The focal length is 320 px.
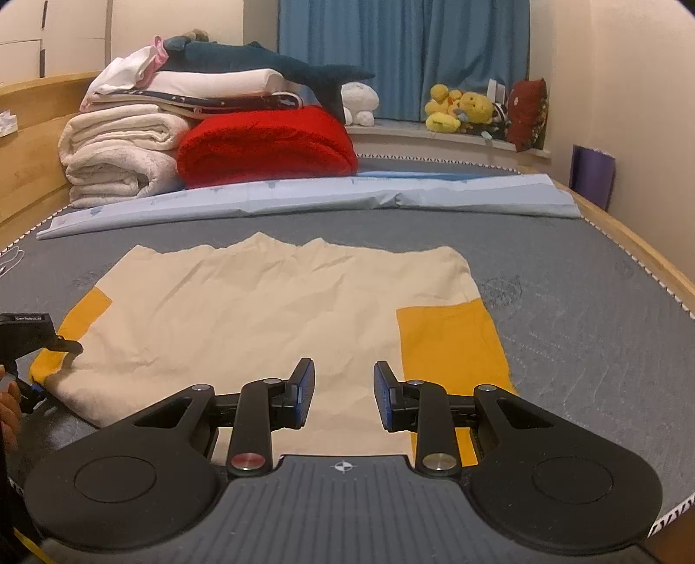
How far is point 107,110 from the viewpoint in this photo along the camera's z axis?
0.813 m

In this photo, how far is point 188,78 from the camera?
0.866 meters

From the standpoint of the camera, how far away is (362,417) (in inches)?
11.18

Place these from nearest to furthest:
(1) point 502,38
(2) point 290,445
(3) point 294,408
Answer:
(3) point 294,408 → (2) point 290,445 → (1) point 502,38

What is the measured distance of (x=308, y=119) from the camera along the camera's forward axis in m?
0.907

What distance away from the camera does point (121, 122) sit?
2.752 feet

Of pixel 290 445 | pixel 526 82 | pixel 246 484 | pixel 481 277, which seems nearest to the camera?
pixel 246 484

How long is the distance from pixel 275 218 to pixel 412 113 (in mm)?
1555

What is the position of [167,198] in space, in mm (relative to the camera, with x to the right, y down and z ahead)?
(-546, -293, 859)

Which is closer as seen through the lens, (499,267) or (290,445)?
(290,445)

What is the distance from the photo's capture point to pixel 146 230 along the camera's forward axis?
29.37 inches

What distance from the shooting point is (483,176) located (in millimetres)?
1047

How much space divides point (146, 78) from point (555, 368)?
1.434 meters

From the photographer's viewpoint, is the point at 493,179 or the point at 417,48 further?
the point at 417,48

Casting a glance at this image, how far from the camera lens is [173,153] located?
3.048ft

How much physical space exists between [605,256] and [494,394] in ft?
2.685

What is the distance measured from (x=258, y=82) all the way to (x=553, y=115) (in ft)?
4.319

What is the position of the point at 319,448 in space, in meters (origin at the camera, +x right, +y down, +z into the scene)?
(-0.022, 0.132, 0.254)

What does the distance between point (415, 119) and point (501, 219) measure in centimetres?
139.2

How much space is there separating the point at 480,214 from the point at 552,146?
91.6 cm

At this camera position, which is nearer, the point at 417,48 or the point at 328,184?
the point at 328,184

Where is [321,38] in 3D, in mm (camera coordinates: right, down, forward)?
(-154, -1634, 1600)

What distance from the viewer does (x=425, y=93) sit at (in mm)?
1758
